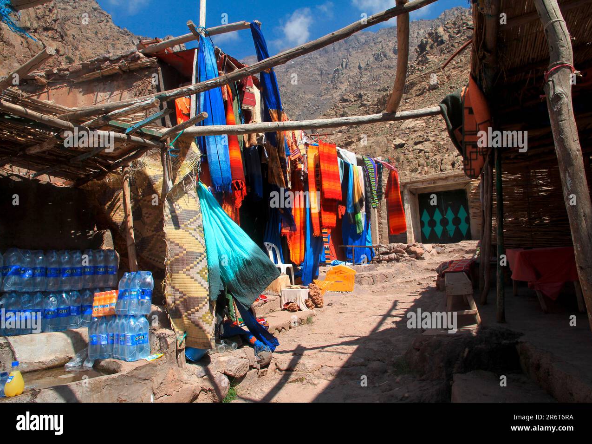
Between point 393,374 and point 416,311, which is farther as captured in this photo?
point 416,311

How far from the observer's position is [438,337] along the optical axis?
4.01 meters

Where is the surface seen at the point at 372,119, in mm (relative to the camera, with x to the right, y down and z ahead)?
(789, -1062, 3755)

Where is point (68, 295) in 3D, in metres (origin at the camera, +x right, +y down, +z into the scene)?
(-2.47, 0.80, 3.91)

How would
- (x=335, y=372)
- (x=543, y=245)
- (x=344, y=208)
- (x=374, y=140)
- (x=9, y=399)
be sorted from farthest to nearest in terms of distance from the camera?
(x=374, y=140) → (x=344, y=208) → (x=543, y=245) → (x=335, y=372) → (x=9, y=399)

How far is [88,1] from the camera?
2991 cm

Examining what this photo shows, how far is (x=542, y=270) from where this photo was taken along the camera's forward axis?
440 centimetres

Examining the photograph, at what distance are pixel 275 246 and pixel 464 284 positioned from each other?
453cm

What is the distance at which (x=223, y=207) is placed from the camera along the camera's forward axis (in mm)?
5570

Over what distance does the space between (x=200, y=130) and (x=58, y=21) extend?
20393mm

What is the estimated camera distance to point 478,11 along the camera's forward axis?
3.27m

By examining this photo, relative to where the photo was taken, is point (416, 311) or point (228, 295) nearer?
point (228, 295)

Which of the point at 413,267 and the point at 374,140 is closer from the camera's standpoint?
the point at 413,267

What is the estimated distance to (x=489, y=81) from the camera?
3823 mm

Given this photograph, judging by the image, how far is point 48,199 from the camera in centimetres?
454

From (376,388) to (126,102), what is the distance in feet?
12.2

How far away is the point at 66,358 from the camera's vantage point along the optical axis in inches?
140

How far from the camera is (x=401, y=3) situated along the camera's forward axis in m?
2.69

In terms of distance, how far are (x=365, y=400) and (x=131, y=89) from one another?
613cm

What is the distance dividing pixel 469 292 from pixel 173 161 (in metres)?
3.86

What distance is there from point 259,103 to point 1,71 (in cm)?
968

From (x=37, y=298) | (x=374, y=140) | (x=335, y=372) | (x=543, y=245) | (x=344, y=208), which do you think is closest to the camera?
(x=37, y=298)

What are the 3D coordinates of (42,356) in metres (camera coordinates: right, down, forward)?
(-2.41, 1.28, 3.42)
